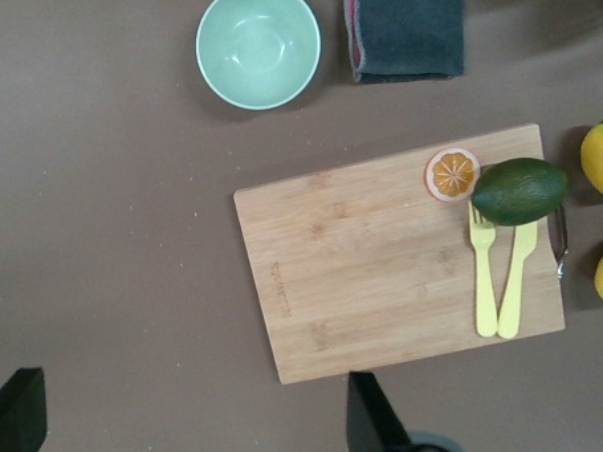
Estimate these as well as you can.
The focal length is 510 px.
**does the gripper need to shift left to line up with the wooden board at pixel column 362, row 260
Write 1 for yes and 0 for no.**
0

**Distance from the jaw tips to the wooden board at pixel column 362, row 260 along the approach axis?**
0.401 meters

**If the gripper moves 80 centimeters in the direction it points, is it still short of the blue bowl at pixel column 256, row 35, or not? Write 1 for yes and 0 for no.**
0

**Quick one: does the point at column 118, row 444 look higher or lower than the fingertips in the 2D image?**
lower

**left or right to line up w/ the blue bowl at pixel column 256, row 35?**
right

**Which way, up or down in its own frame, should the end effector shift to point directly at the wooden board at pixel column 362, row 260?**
down

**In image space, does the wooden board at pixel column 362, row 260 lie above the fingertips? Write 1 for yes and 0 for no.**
1

